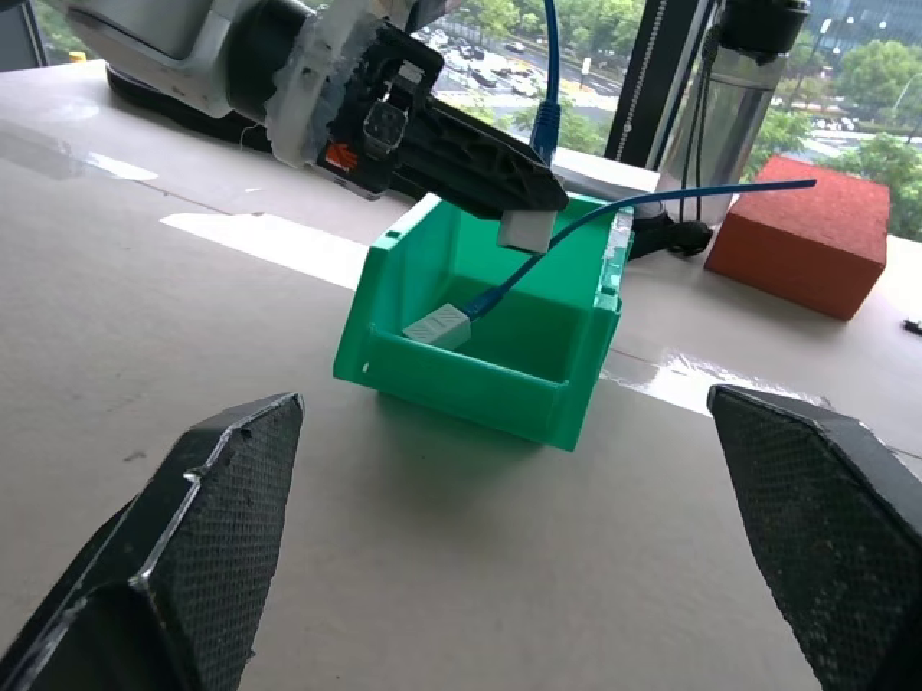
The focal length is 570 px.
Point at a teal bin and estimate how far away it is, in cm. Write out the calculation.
Position in the image: (523, 377)
Endpoints: (366, 260), (611, 336)
Size in pixels = sqrt((611 - 366)^2 + (336 - 260)^2) = 257 px
Real size ≈ 11.2 cm
Distance = focal length * real size / size in pixels = 570 * 11.2 / 257 = 24.8 cm
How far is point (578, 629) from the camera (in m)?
0.21
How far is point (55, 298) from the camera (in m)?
0.33
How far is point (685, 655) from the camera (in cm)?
20.5
